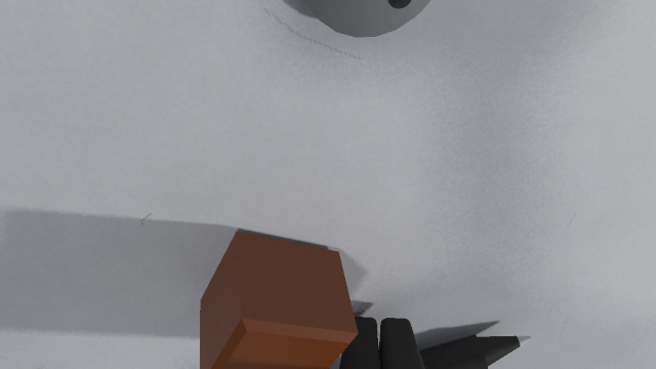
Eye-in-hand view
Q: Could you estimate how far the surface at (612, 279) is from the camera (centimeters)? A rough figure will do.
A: Approx. 15 centimeters.
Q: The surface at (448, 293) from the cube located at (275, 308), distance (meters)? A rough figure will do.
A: Approx. 0.06 meters.
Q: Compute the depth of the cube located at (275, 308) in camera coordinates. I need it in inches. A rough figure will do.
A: Approx. 4 inches.
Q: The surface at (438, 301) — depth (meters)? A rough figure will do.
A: Approx. 0.15 meters.
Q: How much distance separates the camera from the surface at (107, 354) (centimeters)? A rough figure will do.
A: Approx. 14 centimeters.
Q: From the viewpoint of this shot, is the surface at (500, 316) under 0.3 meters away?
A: Yep.
